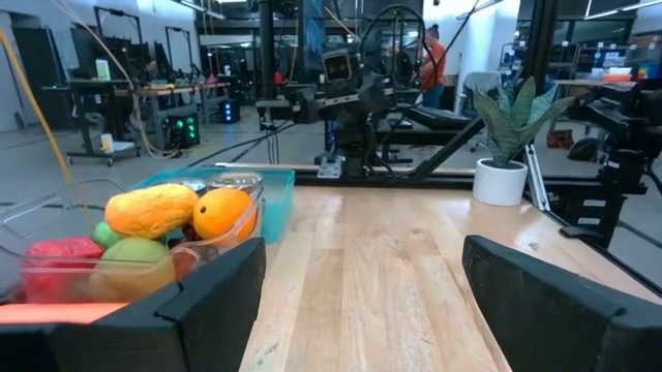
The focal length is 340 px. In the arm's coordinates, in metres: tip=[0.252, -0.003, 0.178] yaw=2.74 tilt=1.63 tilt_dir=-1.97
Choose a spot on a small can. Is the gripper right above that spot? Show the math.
Small can: pixel (244, 181)
Where the gripper would land: below the image
Error right in the image ≈ -0.152 m
Error up in the image ≈ 0.404 m
Image right, in the arm's axes = (cos(yaw), sin(yaw)) = (cos(2.74), sin(2.74)) = (-0.920, 0.391)
Image up, in the arm's axes = (-sin(yaw), cos(yaw)) = (-0.391, -0.920)
Move = error right × image right + error up × image up = -0.152 × (-0.920, 0.391) + 0.404 × (-0.391, -0.920) = (-0.018, -0.431) m
Goal = tip + move = (0.252, -0.003) + (-0.018, -0.431) = (0.234, -0.434) m
Length of the move = √((-0.018)² + (-0.431)²) = 0.431 m
Lined up (within 0.02 m)? 0.431 ≥ 0.02, so no
